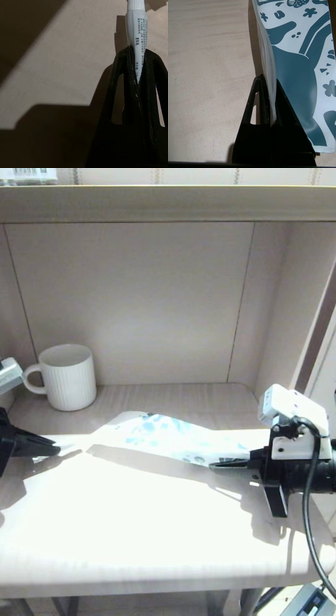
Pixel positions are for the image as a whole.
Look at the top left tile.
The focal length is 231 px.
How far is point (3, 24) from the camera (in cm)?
13.4
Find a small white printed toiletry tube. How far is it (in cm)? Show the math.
Position in the image: (137, 28)
Opposite edges: (127, 36), (147, 36)
Span in pixels = 147 - 127 = 20 px
Actual span ≈ 1.1 cm
Distance from the camera = focal length * actual span / span in pixels = 231 * 1.1 / 20 = 12.7 cm
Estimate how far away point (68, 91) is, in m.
0.13
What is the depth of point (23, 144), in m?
0.12
